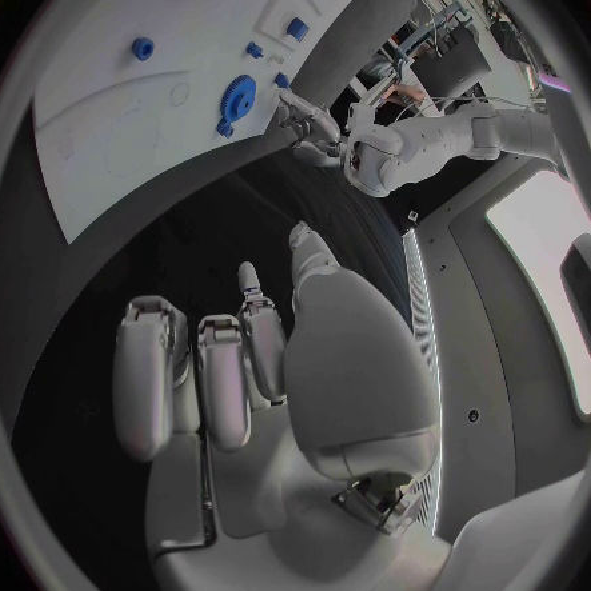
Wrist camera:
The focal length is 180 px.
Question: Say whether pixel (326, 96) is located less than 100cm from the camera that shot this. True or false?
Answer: true

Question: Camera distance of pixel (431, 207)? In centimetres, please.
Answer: 244.4cm

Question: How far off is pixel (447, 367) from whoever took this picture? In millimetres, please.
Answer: 1066mm

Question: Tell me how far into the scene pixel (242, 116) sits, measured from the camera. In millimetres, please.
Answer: 203mm

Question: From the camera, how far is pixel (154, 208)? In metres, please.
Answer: 0.206m

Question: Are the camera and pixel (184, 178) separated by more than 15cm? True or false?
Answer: true

